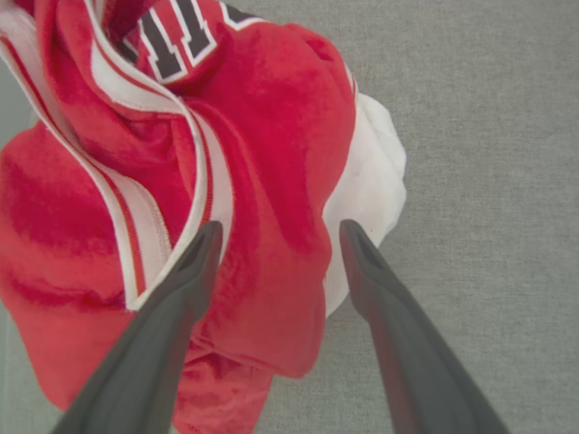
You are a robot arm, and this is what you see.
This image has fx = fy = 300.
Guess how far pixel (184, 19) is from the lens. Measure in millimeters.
The camera is 112 millimeters from pixel (184, 19).
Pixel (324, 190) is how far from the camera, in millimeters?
Pixel (324, 190) sits about 117 millimeters away.
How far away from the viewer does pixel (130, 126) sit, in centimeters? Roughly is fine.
Maybe 12 centimeters.
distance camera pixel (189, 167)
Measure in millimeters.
Around 113 millimeters.
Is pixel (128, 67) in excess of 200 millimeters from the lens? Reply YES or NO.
NO
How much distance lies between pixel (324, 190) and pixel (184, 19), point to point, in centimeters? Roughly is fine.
9 centimeters or so.
